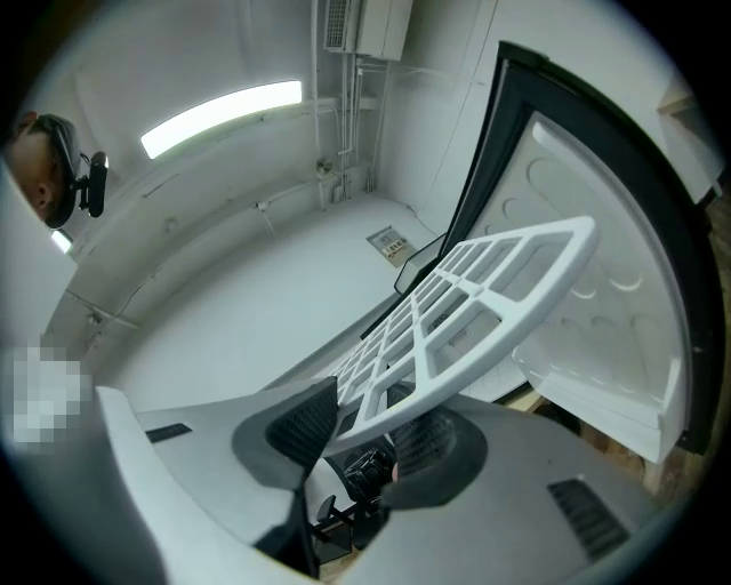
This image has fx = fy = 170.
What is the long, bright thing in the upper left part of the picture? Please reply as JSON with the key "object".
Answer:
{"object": "ceiling light"}
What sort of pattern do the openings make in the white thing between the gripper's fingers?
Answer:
A grid
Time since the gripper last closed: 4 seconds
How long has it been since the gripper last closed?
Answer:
4 seconds
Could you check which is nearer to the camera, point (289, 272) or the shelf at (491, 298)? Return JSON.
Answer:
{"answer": "shelf at (491, 298)"}
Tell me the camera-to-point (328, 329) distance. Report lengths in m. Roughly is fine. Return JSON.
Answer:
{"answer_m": 1.4}
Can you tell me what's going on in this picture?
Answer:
A grey gripper with black fingertips holds a white slatted rack beside an open white door with a black edge, in a pale room with a person's head visible at the left.
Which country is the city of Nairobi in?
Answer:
Kenya
